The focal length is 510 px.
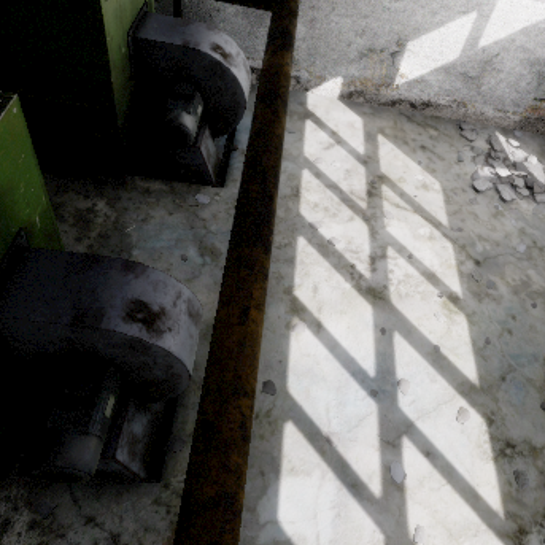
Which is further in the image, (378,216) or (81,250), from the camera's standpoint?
(378,216)

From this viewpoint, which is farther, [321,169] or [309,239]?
[321,169]

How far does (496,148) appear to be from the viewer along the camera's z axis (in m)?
8.96

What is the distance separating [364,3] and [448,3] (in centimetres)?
140

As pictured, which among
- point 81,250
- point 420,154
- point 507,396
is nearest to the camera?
point 507,396

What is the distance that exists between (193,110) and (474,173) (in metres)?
5.02

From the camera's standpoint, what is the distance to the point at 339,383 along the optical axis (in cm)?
621

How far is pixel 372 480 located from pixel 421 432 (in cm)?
80

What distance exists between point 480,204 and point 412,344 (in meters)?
3.12

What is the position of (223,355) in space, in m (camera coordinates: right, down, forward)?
(-0.11, 0.19, 1.32)

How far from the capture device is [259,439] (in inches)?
229

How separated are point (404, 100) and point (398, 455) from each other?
6431 mm

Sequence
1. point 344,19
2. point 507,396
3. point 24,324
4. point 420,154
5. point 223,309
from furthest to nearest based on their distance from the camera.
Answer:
1. point 420,154
2. point 344,19
3. point 507,396
4. point 24,324
5. point 223,309

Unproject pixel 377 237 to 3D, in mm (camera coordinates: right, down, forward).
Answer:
(1606, -552, 7524)

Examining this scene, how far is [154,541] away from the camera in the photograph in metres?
5.26

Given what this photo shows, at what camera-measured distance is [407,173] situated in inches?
330

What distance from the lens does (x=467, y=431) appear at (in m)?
6.01

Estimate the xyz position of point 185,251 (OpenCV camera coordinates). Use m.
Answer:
(-1.11, -0.33, 7.05)

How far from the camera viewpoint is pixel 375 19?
7.96m

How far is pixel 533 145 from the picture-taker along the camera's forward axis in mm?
9272

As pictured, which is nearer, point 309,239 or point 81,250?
point 81,250

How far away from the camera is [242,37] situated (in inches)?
337

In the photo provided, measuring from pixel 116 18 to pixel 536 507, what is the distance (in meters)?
7.24
